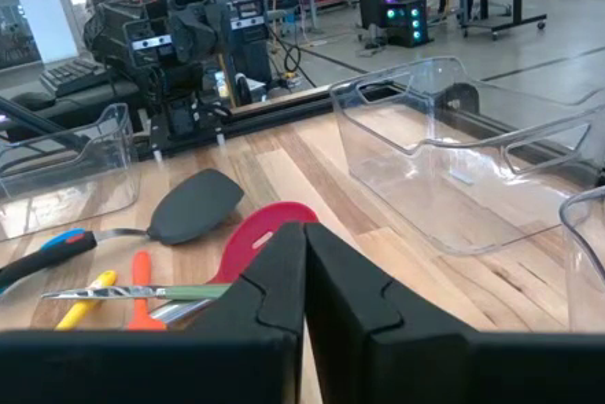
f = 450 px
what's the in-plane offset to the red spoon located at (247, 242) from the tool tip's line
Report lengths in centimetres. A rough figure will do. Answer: 2 centimeters to the left, 15 centimeters down.
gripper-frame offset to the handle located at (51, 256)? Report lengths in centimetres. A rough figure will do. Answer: 23 centimeters to the left, 19 centimeters down, 29 centimeters forward.
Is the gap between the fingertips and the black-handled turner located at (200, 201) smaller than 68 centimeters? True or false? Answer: True.
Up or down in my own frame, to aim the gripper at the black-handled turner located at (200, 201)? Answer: Down.
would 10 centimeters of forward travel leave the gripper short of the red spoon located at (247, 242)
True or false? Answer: True.
